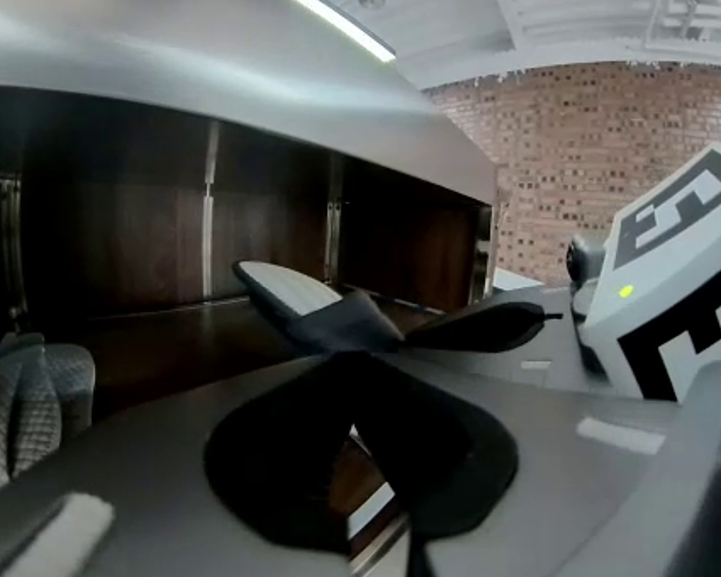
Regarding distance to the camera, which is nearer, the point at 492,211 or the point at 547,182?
the point at 492,211

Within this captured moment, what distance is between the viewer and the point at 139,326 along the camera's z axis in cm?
33.8

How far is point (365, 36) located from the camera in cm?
145.3

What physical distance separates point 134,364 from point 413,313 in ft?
1.598

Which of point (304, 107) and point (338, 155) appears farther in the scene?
point (338, 155)

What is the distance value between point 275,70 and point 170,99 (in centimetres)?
5.0

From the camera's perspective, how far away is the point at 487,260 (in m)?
0.469

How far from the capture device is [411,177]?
205 mm

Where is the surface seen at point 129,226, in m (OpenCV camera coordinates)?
(-0.405, -0.089, 0.345)

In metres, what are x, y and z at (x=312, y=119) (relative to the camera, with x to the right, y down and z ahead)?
(-0.024, -0.085, 0.110)

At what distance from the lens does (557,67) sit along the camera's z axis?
1414 millimetres

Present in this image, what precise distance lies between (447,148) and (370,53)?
14.3cm

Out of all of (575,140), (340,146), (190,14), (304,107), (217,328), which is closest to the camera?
(190,14)

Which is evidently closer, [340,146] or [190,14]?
[190,14]

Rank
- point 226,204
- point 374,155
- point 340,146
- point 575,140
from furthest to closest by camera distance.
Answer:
1. point 575,140
2. point 226,204
3. point 374,155
4. point 340,146

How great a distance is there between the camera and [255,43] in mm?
72

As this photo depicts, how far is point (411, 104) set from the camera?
0.551 ft

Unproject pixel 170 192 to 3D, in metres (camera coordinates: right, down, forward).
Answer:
(-0.353, -0.163, 0.380)

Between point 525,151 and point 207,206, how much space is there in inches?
97.48

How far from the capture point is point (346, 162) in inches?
6.20

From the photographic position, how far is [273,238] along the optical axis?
0.586m

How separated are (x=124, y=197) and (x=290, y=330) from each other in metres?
0.415

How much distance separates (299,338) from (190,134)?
5.83 inches
